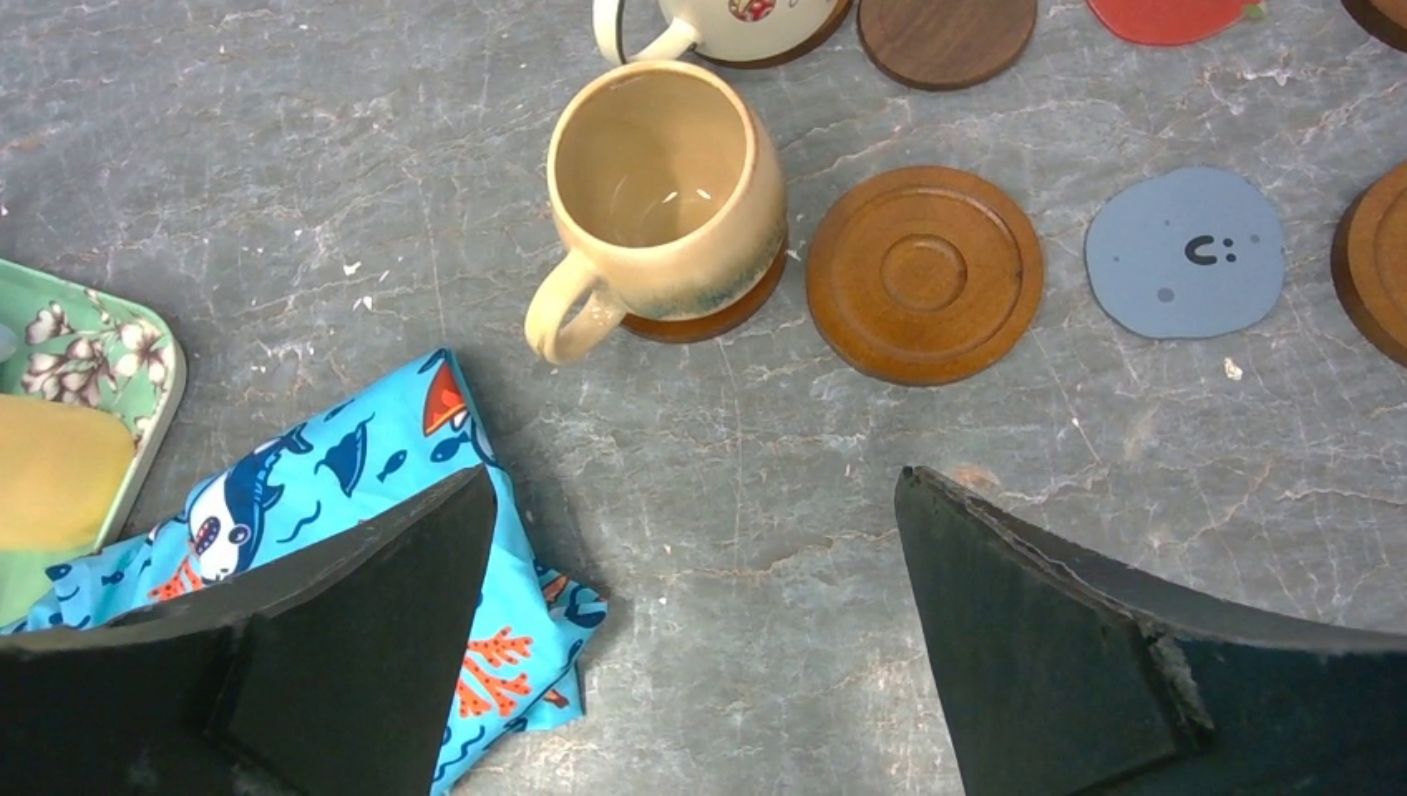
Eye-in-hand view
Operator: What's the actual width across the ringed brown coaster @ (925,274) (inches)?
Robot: approximately 4.2 in
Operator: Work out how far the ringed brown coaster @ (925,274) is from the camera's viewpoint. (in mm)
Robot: approximately 343 mm
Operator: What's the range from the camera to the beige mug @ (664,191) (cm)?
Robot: approximately 35.4 cm
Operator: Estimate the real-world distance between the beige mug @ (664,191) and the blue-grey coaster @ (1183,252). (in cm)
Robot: approximately 24.5 cm
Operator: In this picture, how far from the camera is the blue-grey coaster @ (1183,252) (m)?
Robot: approximately 0.328 m
